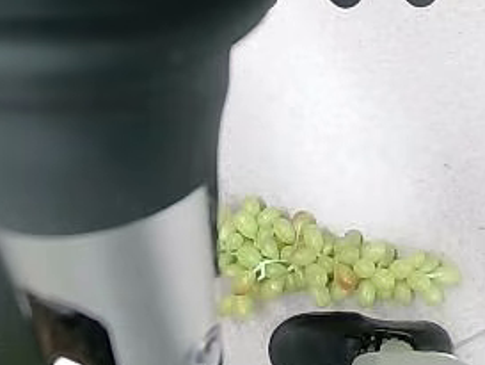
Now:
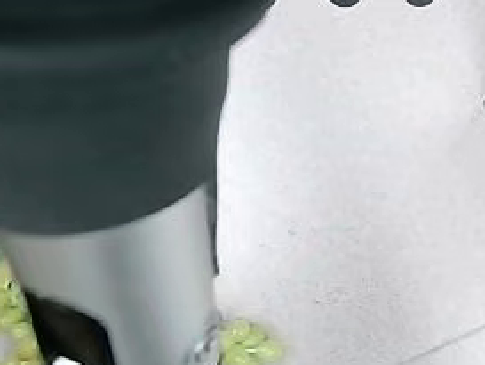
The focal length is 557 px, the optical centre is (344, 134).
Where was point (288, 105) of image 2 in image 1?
[424, 46]
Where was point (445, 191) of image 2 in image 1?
out of view
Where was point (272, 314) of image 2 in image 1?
[442, 242]
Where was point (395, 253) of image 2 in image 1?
out of view
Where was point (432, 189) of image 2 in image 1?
out of view
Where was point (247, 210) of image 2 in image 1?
[401, 151]
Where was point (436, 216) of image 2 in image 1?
out of view
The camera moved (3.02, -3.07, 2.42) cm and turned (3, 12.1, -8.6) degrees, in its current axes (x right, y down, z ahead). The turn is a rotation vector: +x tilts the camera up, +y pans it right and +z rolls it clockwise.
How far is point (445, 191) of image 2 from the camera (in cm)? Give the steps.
In image 1: out of view, so can't triangulate
Depth by eye ~ 65.1 cm
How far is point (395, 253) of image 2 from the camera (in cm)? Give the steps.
In image 1: out of view, so can't triangulate
Depth by eye ~ 62.4 cm
